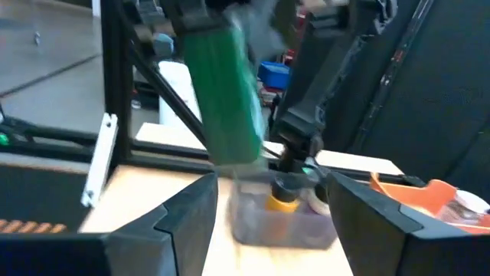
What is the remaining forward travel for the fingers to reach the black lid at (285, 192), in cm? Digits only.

20.9

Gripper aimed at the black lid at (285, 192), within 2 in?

no

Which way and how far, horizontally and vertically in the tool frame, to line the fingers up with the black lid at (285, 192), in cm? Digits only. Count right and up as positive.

[4.4, -13.9]

